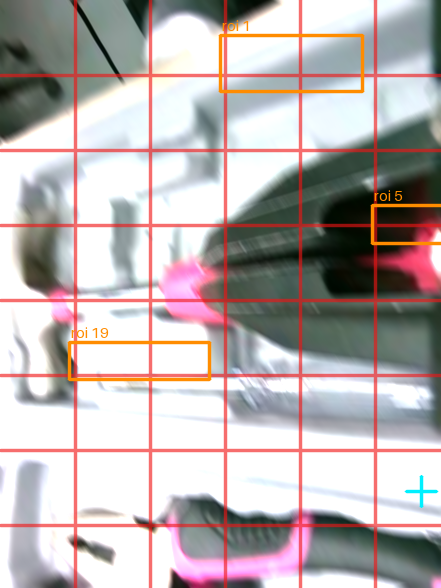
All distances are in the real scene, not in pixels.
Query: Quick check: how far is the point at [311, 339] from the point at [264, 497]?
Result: ~58 mm
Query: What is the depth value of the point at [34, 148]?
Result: ~157 mm
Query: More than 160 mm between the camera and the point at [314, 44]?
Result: nope
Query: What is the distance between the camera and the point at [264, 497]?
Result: ~96 mm
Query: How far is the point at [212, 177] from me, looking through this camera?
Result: ~124 mm
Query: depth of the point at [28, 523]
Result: ~145 mm
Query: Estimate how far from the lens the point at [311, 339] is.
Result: ~63 mm
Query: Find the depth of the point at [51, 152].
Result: ~154 mm
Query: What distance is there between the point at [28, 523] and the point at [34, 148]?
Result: ~158 mm
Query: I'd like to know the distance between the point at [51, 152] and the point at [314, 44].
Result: ~114 mm
